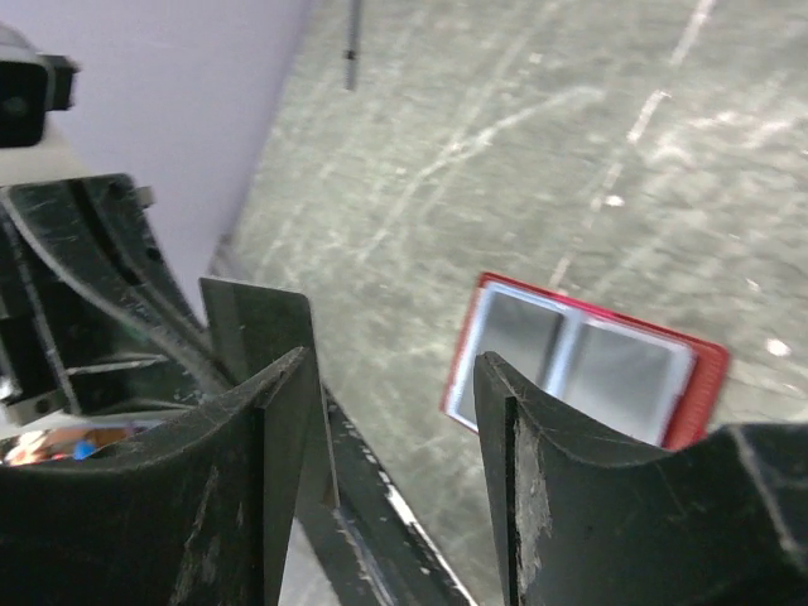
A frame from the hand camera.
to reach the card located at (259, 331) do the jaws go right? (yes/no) No.
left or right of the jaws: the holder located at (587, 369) Right.
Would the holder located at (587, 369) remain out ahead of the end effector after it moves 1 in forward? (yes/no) Yes.
